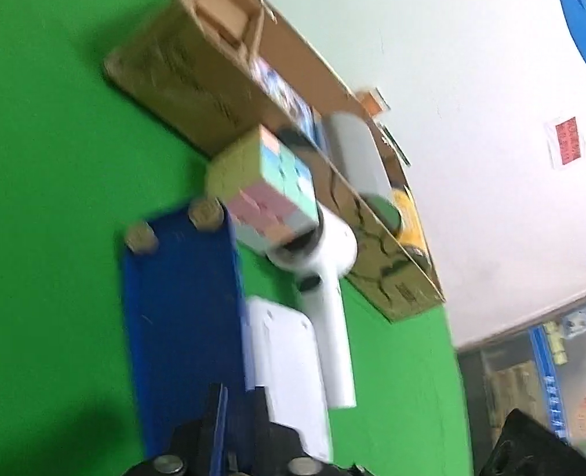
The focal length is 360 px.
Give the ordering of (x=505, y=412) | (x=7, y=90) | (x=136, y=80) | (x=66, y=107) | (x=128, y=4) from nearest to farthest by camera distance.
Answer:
(x=7, y=90), (x=66, y=107), (x=136, y=80), (x=128, y=4), (x=505, y=412)

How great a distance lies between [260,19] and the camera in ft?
1.240

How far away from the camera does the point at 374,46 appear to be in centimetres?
94.0

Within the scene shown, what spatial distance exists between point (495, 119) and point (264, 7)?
1.004m

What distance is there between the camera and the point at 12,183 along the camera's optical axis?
13.0cm

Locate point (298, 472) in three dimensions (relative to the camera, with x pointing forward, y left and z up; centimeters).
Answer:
(7.0, -0.3, -5.3)

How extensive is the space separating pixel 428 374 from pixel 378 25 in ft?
2.990

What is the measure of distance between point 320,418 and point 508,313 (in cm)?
231.9

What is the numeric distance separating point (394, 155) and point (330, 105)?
15.0cm

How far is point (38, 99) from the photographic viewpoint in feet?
0.526

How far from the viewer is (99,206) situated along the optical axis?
0.167 metres

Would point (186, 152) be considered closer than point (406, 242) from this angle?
Yes

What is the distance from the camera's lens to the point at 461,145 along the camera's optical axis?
46.30 inches

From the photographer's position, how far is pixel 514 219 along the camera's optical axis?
55.97 inches

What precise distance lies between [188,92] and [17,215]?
0.140 m

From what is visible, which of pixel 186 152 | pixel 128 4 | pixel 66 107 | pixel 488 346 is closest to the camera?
pixel 66 107

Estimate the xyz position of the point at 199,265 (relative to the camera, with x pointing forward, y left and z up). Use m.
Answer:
(0.157, 0.042, -0.012)

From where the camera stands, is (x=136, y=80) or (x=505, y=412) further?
(x=505, y=412)

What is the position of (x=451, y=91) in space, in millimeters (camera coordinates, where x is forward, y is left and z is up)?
(1029, -528, 492)

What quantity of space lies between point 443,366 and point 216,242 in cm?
57.9

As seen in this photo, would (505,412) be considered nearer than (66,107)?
No

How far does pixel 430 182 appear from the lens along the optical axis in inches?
51.49

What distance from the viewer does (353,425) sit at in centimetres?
27.1
